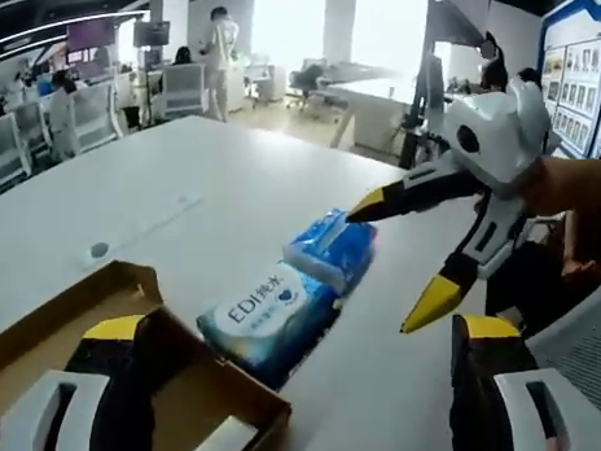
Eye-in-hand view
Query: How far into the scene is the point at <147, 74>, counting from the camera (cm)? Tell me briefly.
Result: That's 288.0 centimetres.
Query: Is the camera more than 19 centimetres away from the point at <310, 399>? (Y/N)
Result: Y.
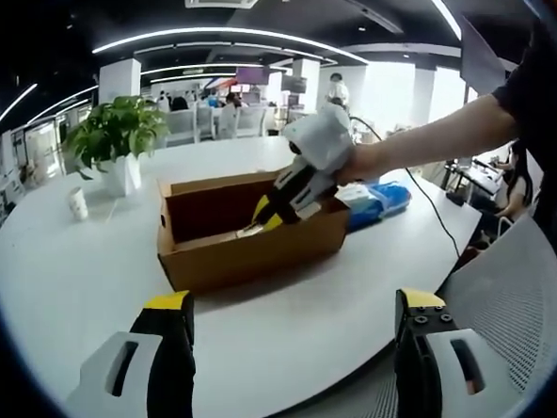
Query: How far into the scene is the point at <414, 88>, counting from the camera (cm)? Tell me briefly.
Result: That's 349.9 centimetres.
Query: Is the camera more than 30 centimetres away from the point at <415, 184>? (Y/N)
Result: Y.
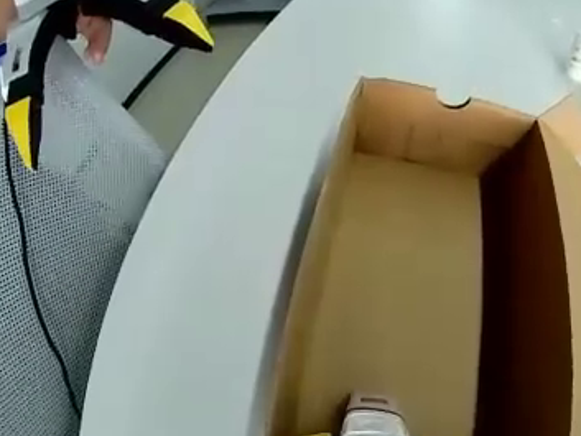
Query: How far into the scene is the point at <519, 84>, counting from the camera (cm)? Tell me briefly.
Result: That's 40.2 centimetres.
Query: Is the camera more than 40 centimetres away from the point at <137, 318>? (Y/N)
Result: N.
